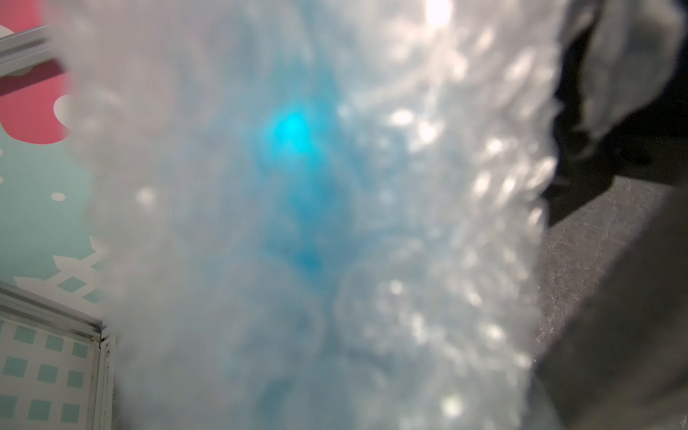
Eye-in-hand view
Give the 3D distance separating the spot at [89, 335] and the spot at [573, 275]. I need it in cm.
96.0 centimetres
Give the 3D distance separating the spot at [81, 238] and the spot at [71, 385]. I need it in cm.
26.2 centimetres
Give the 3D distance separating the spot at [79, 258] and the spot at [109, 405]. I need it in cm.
25.8 centimetres
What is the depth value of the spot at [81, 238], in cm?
45.0 centimetres
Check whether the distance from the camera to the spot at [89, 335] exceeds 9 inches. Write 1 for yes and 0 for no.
1
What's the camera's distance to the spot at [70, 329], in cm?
49.4 centimetres
